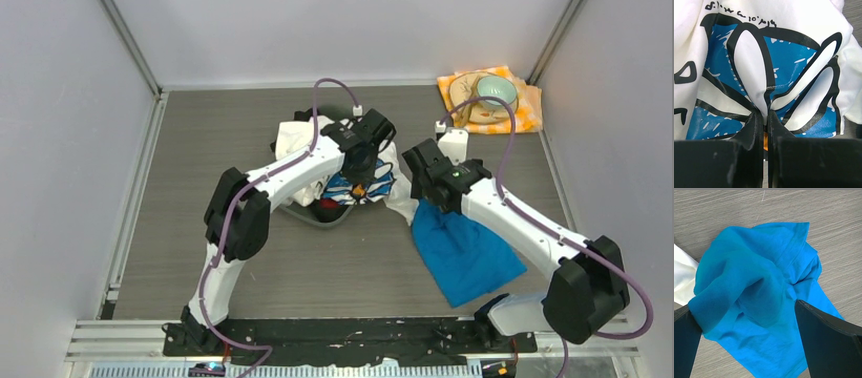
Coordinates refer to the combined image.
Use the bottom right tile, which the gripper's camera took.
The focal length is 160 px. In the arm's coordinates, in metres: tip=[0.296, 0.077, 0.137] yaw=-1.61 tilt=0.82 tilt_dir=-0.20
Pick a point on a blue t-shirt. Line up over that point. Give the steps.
Blue t-shirt: pixel (756, 281)
Where the gripper would land: (739, 290)
Error right in the picture ≈ 0.005 m
Error up in the picture ≈ 0.021 m
Picture right, in the arm's axes = (cos(yaw), sin(yaw)) = (cos(-1.61), sin(-1.61)) = (-0.039, -0.999)
Picture up, in the arm's axes = (-sin(yaw), cos(yaw)) = (0.999, -0.039)
Move = error right × picture right + error up × picture up = 0.005 × (-0.039, -0.999) + 0.021 × (0.999, -0.039) = (0.021, -0.006) m
Target = tip + move = (0.296, 0.077) + (0.021, -0.006) = (0.317, 0.071) m
Distance to move = √(0.021² + (-0.006)²) = 0.022 m
Lined up before the move (within 0.02 m)? 0.022 ≥ 0.02, so no
